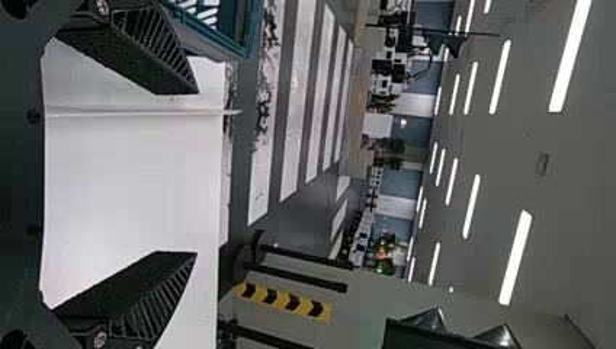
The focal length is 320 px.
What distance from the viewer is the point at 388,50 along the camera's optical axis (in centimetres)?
843.0

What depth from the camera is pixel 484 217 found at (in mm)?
5152

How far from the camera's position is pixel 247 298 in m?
2.563

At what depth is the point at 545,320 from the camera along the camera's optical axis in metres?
2.547

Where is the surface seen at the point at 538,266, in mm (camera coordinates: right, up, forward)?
(2351, -960, 3189)

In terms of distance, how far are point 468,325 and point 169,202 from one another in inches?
104.79

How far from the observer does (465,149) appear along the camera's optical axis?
7355mm

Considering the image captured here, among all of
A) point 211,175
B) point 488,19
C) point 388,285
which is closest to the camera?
point 211,175

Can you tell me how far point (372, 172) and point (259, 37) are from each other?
12.589 metres

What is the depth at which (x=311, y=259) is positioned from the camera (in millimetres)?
2788

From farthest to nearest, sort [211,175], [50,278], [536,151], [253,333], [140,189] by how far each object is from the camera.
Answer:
[536,151], [253,333], [211,175], [140,189], [50,278]

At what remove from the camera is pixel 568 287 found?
8.740ft

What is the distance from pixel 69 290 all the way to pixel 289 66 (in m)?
2.849

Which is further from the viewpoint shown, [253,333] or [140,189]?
[253,333]

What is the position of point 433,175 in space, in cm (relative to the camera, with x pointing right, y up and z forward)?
(459.2, -8.1, 1151.6)

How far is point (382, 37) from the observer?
6241 millimetres

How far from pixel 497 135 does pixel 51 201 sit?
5.989 meters

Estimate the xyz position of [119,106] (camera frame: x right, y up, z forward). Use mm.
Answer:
(-223, 78, 370)

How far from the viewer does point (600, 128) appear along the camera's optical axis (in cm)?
261.4

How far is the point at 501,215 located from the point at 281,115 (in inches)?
138.42

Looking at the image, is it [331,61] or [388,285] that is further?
[331,61]

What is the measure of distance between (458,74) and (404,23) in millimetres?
2822

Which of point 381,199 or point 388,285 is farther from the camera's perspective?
point 381,199
